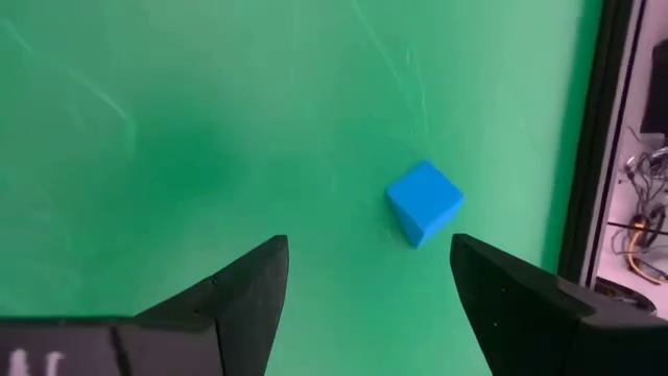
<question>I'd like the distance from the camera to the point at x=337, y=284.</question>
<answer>around 6.6 in</answer>
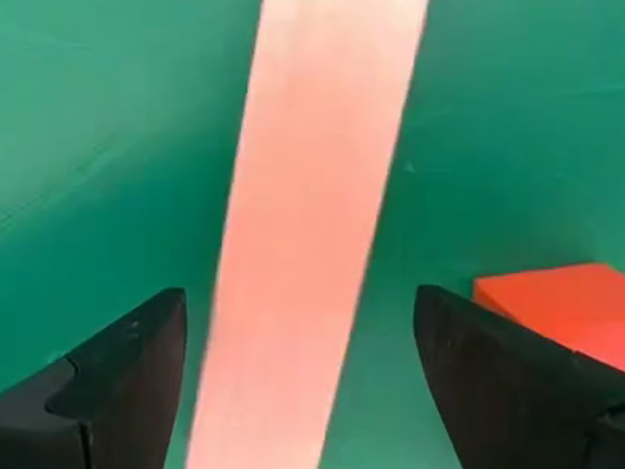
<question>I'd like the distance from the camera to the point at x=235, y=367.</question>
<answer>around 4.3 in</answer>
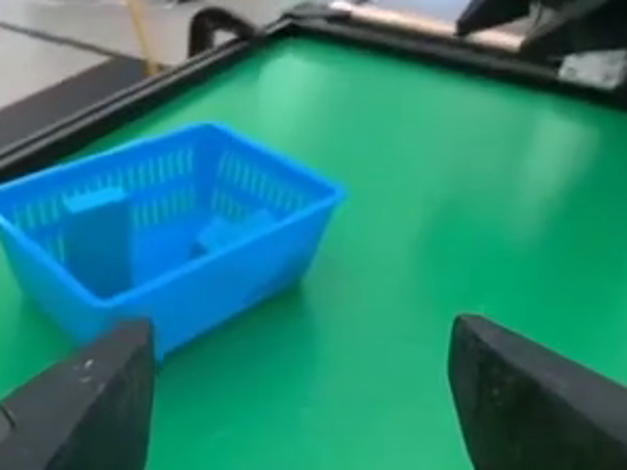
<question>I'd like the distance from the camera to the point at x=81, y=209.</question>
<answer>around 12.1 in</answer>
